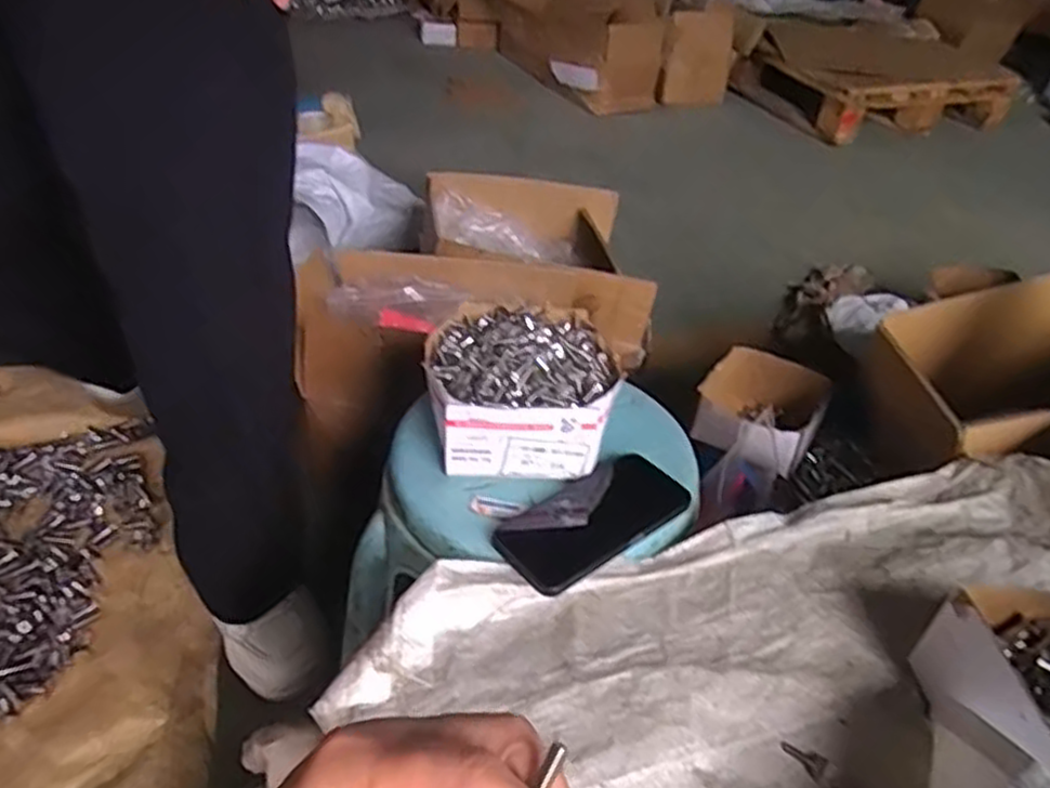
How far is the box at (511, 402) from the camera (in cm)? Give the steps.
Edge pixels: (426, 380), (623, 380)
Real size ≈ 17.6 cm
Size in pixels = 623 − 426 = 197 px
Focal length ≈ 780 px
Depth = focal length × real size / size in pixels = 780 × 17.6 / 197 = 69.7 cm
